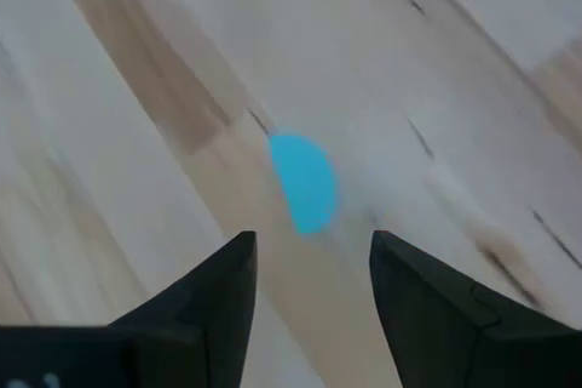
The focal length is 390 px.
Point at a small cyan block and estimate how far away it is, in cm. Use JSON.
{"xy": [305, 182], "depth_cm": 16.2}
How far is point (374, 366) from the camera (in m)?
0.147
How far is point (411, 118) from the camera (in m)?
0.156
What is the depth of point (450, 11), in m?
0.158
